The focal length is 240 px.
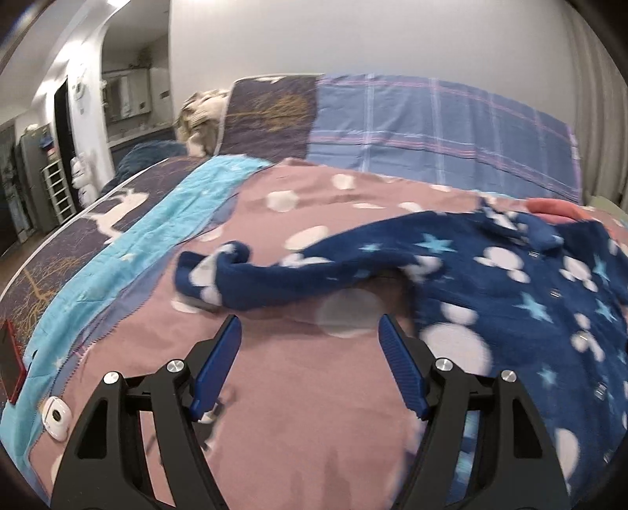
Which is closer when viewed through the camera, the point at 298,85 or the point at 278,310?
the point at 278,310

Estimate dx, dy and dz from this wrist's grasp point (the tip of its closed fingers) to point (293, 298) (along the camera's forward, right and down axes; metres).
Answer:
(0.104, -0.018, 0.007)

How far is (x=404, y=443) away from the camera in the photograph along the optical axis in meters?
0.121

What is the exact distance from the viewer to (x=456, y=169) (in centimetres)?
77.7

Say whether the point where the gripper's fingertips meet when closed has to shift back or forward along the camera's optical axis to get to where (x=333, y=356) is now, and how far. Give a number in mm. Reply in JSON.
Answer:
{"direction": "forward", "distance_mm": 61}

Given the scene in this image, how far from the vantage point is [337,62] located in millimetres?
907

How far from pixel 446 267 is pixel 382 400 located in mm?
161

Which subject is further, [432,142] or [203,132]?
[203,132]

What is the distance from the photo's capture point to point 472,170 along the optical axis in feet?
2.486

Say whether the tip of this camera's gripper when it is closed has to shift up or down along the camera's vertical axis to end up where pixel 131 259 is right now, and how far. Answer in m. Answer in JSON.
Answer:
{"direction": "up", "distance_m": 0.029}

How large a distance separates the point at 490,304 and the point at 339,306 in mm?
161

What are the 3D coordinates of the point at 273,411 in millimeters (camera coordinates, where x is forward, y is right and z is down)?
(155, -29, 118)

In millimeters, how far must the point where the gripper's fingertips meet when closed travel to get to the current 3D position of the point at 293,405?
85

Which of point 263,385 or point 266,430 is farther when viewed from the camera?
point 263,385

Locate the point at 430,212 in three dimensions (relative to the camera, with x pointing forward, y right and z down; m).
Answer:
(0.350, 0.189, -0.069)

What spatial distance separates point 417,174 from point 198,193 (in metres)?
0.750

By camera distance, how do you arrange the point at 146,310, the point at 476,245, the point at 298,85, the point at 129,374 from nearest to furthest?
1. the point at 129,374
2. the point at 146,310
3. the point at 476,245
4. the point at 298,85

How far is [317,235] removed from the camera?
376 millimetres

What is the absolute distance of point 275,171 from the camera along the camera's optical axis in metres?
0.600

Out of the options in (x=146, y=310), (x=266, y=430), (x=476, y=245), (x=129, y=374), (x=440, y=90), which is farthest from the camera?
(x=440, y=90)

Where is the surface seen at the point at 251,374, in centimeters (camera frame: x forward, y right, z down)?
(18.4, -5.1, 10.1)

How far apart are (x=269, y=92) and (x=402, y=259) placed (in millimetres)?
1117

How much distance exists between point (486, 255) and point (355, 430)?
0.281 metres

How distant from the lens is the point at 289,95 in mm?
949

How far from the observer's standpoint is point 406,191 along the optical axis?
26.28 inches

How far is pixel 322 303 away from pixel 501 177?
982 millimetres

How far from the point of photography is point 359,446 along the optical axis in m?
0.126
